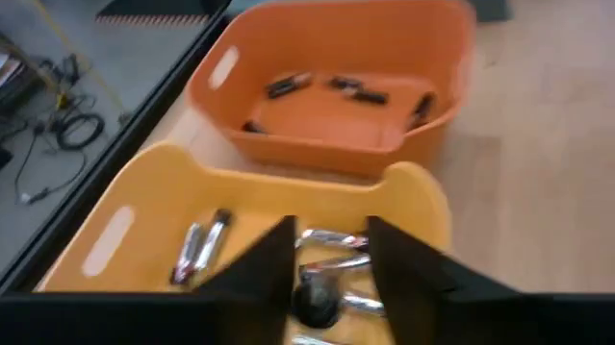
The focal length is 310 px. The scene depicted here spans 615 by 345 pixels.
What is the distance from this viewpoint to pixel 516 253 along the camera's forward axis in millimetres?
200

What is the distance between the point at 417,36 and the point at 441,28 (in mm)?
24

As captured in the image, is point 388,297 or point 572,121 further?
point 572,121

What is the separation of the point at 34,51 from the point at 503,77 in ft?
11.546

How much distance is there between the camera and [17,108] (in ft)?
7.096

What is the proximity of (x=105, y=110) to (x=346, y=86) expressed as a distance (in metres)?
2.110

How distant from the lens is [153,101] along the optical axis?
1.162 feet

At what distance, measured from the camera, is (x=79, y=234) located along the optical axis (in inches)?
7.35

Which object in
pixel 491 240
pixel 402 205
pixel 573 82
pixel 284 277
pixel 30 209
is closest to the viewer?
pixel 284 277

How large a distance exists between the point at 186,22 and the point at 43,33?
1543 millimetres

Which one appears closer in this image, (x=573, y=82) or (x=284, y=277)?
(x=284, y=277)

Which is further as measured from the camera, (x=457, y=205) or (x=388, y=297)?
(x=457, y=205)

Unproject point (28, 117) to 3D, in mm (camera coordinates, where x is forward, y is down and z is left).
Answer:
(2114, -373, 1899)

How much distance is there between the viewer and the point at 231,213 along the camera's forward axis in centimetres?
25.4

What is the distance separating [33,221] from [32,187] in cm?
26.0

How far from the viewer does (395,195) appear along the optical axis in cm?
18.2

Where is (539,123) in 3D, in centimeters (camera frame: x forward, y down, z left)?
(24.9, -4.0, -18.8)

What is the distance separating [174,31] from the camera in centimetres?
230.1

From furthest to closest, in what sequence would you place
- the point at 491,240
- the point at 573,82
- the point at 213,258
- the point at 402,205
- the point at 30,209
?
1. the point at 30,209
2. the point at 573,82
3. the point at 213,258
4. the point at 491,240
5. the point at 402,205

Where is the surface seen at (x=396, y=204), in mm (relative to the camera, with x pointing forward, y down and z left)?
(185, 19, -53)

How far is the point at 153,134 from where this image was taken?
349 mm

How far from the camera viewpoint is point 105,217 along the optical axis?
19.8cm

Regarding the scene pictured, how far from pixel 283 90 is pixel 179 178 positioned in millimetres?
146
